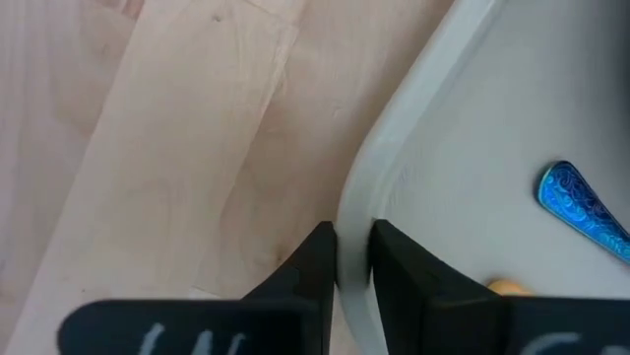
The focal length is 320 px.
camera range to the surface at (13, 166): 10.0 cm.
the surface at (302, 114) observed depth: 11.0 cm.
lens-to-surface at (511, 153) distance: 11.6 cm.
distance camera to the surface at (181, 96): 10.4 cm.
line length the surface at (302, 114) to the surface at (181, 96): 4.0 cm.
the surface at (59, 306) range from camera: 10.6 cm.
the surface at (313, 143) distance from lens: 11.2 cm.
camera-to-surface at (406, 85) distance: 10.3 cm.
